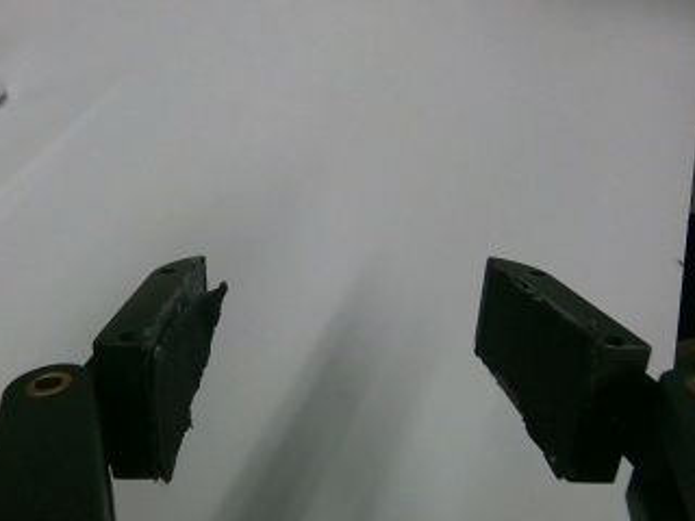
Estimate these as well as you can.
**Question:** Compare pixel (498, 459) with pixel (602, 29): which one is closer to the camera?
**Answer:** Pixel (498, 459).

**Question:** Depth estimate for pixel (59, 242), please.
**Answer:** 0.170m.

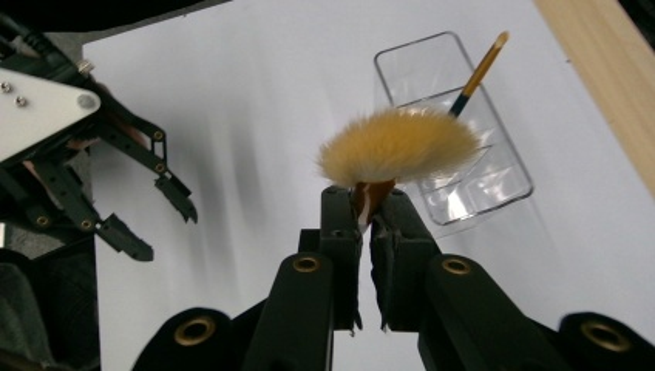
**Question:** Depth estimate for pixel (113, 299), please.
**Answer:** 0.309m.

